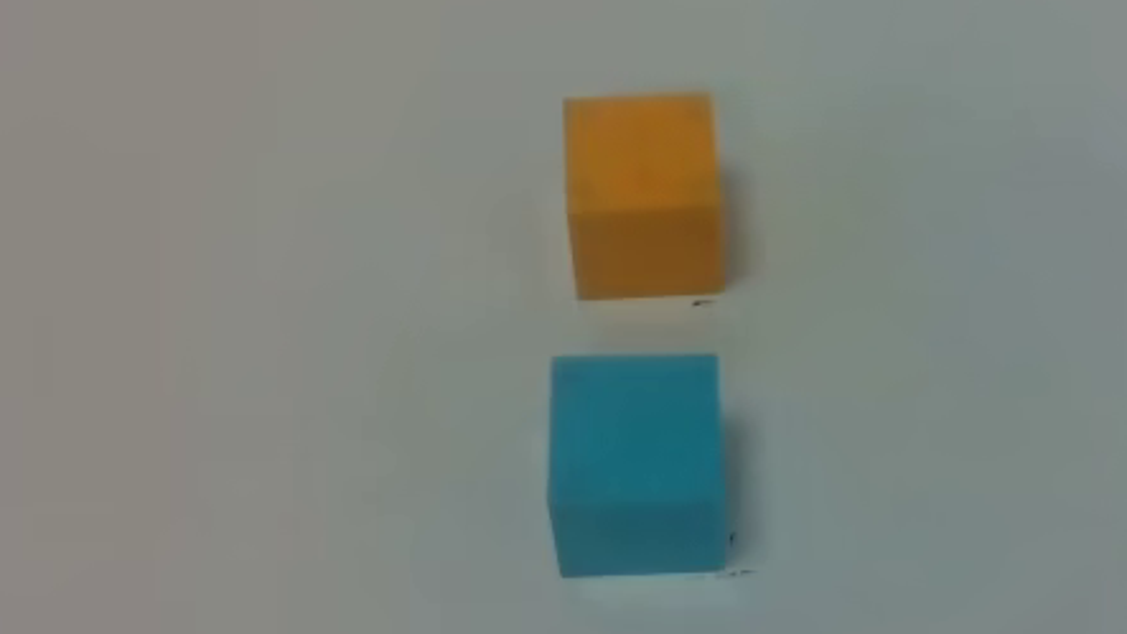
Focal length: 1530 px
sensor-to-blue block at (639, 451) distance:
360 millimetres
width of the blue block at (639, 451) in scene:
40 millimetres
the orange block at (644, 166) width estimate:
41 millimetres
